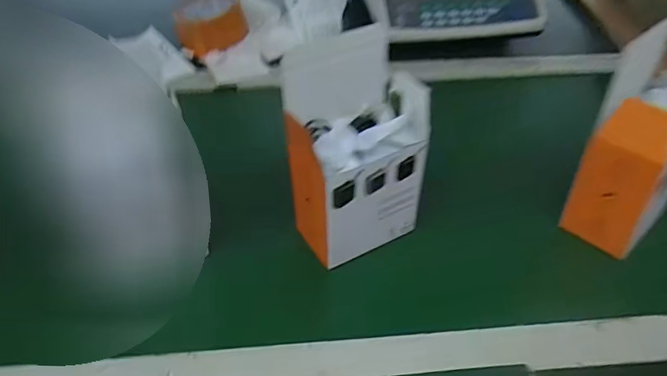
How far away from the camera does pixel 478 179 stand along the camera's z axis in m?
0.838

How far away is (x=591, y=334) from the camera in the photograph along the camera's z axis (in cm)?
40.3

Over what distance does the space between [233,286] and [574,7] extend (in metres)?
0.728

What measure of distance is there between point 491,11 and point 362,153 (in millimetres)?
431

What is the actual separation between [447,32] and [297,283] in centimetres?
46.2

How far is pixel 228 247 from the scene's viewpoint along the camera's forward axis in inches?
32.67

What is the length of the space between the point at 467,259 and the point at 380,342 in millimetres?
488

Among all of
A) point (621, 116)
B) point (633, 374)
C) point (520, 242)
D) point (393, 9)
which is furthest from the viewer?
point (520, 242)

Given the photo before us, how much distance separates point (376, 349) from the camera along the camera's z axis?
1.329 feet

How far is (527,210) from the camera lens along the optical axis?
2.635ft

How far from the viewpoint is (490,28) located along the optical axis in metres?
0.735

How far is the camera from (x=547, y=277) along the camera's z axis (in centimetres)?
79.7

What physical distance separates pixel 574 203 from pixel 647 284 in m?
0.325

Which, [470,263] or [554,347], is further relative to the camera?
[470,263]

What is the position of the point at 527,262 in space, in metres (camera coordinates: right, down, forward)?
(0.307, 0.118, 0.812)

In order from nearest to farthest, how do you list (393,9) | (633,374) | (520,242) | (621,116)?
(633,374) → (621,116) → (393,9) → (520,242)

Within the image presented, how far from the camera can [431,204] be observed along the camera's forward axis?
877mm

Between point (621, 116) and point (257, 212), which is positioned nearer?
point (621, 116)

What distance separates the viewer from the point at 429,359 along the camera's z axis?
0.394 m

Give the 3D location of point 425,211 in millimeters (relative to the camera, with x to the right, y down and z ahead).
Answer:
(157, 40, 884)

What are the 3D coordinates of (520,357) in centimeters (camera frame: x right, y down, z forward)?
(14.1, 12.8, 38.9)

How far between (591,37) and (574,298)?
16.09 inches

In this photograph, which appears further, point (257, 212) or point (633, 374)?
point (257, 212)
